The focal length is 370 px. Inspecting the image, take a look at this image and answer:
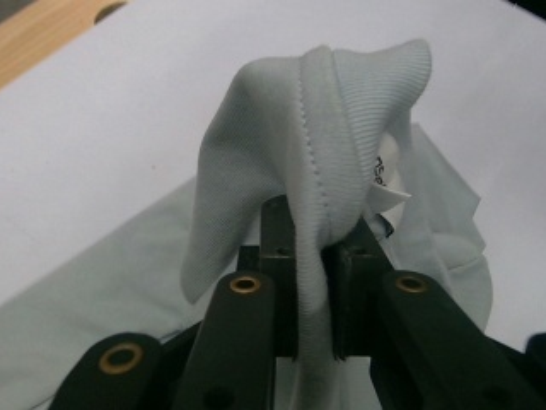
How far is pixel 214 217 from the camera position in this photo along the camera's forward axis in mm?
151

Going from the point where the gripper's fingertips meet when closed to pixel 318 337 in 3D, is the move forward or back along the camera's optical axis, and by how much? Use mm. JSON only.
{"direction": "back", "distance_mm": 31}

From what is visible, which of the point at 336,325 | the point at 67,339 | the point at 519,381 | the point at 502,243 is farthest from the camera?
the point at 502,243

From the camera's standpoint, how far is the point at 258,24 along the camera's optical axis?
33.2 centimetres

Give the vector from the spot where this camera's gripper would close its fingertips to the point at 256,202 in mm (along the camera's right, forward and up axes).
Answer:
(-14, 27, 9)

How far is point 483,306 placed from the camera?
24.3 centimetres

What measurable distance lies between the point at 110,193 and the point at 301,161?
0.738 feet

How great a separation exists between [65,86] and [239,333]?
1.057ft

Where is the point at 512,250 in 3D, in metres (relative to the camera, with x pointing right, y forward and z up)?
(0.165, 0.257, -0.031)

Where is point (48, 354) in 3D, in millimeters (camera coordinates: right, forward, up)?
(-141, 228, -94)

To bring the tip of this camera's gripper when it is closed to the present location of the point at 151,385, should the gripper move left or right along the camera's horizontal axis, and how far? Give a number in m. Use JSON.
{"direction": "left", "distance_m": 0.025}

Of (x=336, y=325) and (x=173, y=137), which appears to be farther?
(x=173, y=137)

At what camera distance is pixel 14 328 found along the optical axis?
9.22 inches

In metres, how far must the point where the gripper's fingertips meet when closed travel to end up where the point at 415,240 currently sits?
0.168

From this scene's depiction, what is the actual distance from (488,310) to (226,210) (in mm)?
197

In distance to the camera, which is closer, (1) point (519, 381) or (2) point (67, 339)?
(1) point (519, 381)

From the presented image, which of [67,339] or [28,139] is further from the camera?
[28,139]

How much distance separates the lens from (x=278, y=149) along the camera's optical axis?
0.361 feet

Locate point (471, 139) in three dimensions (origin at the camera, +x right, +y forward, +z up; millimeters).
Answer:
(154, 289, 51)

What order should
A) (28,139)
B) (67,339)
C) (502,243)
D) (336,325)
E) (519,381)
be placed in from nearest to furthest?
(519,381) → (336,325) → (67,339) → (502,243) → (28,139)

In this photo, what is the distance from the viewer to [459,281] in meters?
0.249

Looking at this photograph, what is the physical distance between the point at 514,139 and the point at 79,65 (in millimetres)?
362

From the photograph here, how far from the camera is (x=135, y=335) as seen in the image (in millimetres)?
64

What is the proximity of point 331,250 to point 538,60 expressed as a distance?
13.42 inches

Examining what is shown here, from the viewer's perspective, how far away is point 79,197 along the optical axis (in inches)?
10.66

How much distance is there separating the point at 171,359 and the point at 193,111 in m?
0.259

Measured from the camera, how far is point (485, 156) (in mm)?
283
